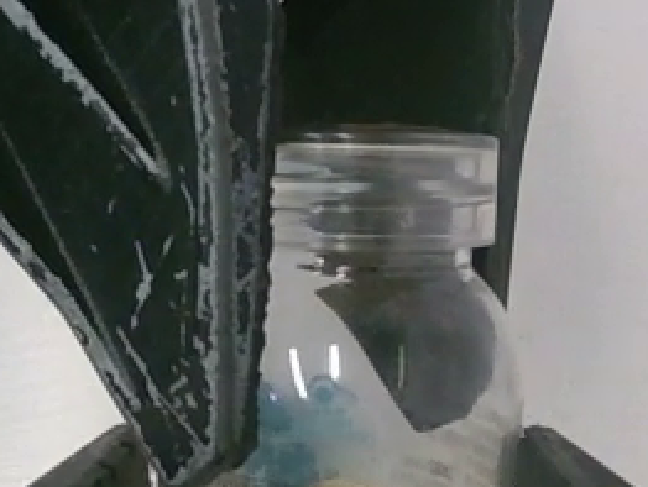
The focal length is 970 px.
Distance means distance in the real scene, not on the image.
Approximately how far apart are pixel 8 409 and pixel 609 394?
22.6 cm

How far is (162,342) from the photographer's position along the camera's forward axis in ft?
0.365

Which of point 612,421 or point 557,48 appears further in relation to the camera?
point 557,48

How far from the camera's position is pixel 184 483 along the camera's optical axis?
112 mm

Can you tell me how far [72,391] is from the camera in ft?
1.195

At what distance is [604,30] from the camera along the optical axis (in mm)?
439

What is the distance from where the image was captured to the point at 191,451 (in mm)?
111

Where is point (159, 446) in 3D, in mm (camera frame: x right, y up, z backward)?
(-20, -24, -114)

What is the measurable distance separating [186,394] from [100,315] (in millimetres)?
16

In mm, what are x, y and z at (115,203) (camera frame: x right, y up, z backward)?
(-24, 4, -114)

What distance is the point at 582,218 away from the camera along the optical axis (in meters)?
0.390

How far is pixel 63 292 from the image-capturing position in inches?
4.67

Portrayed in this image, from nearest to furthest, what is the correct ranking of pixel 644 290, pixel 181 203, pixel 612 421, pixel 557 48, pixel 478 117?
pixel 181 203 → pixel 478 117 → pixel 612 421 → pixel 644 290 → pixel 557 48

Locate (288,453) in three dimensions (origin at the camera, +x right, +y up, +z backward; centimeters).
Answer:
(-0.4, -2.5, -11.1)

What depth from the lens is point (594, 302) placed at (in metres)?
0.371

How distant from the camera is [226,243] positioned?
0.105 meters

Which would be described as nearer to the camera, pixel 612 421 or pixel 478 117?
pixel 478 117

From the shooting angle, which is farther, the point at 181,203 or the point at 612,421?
the point at 612,421

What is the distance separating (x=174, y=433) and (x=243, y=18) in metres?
0.047

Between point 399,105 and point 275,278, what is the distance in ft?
0.161

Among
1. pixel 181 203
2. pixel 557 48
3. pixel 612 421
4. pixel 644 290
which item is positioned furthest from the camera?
pixel 557 48

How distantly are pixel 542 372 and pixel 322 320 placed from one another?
0.851 ft
